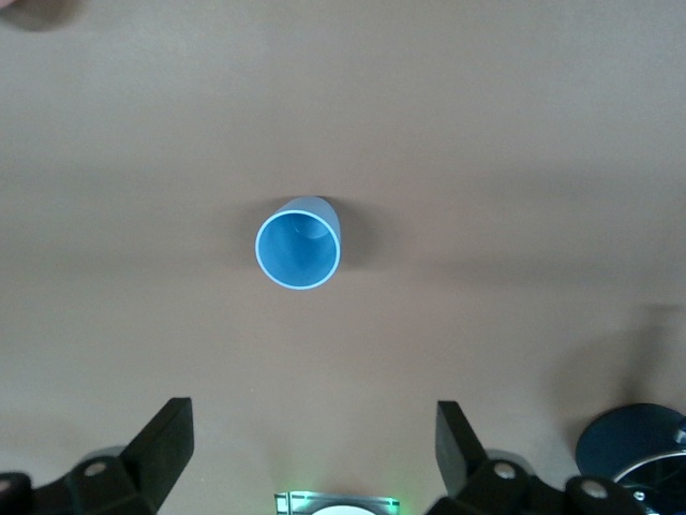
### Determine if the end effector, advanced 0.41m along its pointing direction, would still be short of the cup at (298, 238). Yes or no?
no

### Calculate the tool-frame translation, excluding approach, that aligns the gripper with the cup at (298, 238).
0.041m left, 0.046m up

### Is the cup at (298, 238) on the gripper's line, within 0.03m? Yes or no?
no

